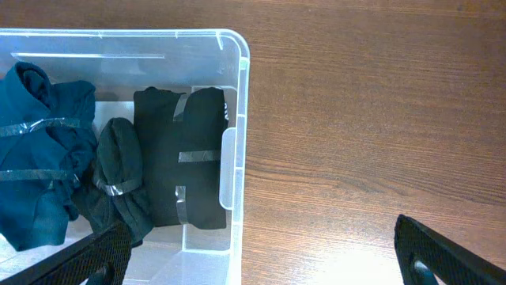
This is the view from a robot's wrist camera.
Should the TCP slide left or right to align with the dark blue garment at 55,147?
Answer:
left
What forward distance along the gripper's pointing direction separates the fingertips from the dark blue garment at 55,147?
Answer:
20.9 centimetres
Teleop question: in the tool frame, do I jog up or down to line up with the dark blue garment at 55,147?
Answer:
down
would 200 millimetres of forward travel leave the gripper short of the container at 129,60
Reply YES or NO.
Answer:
YES
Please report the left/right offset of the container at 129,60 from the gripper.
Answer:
left 15.3 centimetres
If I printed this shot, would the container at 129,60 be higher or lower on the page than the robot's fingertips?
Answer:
higher
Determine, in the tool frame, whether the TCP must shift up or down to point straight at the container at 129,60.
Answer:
up
